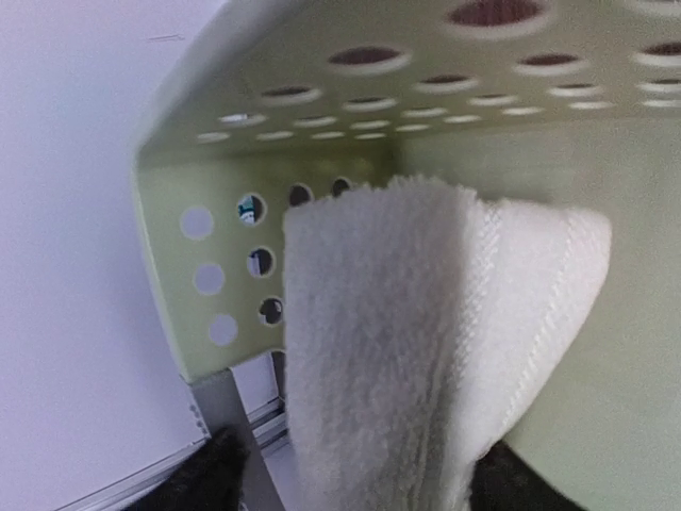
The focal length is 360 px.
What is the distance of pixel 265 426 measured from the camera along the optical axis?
0.29 metres

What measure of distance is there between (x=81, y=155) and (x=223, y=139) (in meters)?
0.15

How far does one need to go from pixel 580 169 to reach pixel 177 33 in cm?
21.8

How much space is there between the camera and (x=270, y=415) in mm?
300

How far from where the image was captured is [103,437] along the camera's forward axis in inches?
7.86

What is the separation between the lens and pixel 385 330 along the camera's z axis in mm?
67

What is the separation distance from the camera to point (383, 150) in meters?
0.11

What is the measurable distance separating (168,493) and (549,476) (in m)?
0.09

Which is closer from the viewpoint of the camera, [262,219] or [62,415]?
[262,219]

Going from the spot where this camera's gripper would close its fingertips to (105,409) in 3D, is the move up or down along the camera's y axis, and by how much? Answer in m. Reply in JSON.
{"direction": "down", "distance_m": 0.047}

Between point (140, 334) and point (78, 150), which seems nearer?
point (78, 150)

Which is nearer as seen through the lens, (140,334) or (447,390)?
(447,390)

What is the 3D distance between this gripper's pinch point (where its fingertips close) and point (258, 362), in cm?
21.2

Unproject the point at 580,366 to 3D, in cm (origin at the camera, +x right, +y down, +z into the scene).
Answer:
(6.7, 2.9, 8.7)

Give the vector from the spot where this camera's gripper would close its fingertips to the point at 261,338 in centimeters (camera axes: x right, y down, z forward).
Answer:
(-2.6, -3.3, 0.5)

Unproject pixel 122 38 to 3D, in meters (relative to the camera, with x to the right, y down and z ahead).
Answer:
(-0.127, -0.128, 0.146)

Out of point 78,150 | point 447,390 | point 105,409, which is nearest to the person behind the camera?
point 447,390

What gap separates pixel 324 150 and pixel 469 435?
83 millimetres

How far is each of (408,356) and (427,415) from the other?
0.043ft

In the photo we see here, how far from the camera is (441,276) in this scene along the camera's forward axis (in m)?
0.06

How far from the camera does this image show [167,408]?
23.6 centimetres

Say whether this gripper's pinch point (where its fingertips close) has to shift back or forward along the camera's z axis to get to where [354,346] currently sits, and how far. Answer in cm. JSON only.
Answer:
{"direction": "back", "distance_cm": 2.3}

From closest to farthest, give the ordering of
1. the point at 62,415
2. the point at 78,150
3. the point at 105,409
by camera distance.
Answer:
the point at 78,150, the point at 62,415, the point at 105,409

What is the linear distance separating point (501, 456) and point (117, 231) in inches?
8.49

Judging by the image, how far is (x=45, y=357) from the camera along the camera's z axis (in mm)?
161

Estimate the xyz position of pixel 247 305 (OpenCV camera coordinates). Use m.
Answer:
(-0.028, 0.011, 0.095)

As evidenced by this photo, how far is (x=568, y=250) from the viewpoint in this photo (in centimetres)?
6.7
